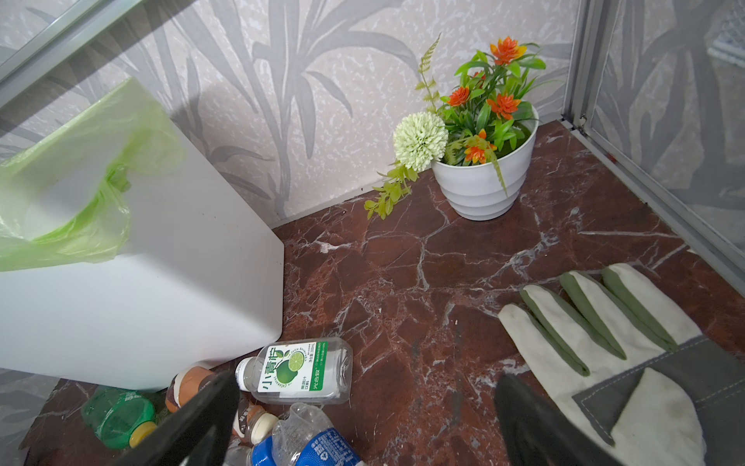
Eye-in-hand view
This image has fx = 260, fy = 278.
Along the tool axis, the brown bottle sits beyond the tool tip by 128 millimetres.
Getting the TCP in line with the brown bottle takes 128 millimetres to the left and 246 millimetres down.
